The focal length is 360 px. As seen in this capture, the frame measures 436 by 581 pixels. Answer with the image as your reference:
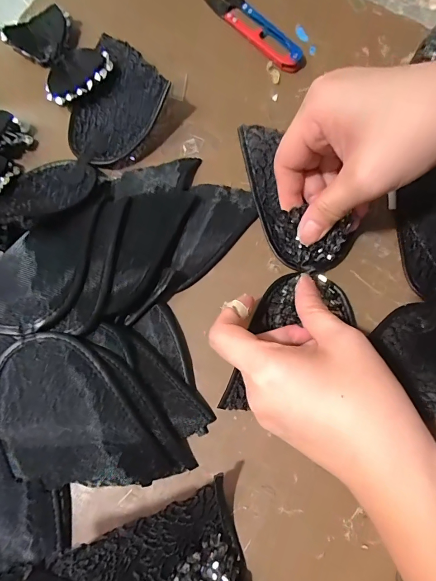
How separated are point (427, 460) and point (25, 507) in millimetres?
236

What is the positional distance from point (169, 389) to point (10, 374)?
0.308ft

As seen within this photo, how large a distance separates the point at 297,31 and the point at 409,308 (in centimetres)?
26.0

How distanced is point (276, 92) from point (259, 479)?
30.9cm

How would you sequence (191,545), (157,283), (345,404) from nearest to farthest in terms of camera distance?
(345,404) → (191,545) → (157,283)

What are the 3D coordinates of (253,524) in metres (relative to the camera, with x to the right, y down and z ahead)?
(0.024, 0.156, 0.218)

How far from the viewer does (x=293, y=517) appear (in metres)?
0.22

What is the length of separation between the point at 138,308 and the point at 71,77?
0.689 ft

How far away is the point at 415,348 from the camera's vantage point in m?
0.24

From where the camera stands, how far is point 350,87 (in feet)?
0.66

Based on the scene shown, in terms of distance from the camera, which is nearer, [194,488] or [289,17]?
[194,488]

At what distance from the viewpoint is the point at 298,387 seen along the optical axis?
176 mm

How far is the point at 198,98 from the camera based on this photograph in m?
0.33

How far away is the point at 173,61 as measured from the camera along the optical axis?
0.34m

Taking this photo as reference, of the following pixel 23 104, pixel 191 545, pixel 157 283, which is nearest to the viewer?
pixel 191 545

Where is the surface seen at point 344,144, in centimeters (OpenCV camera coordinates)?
(7.2, -8.0, 20.7)

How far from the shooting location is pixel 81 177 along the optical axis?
299 mm

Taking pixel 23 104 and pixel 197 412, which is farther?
pixel 23 104

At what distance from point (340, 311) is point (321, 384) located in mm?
92

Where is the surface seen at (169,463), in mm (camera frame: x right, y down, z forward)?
(-32, 116, 228)

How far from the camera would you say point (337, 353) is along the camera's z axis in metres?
0.19

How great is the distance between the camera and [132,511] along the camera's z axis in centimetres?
22.7

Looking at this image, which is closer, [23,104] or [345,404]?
[345,404]
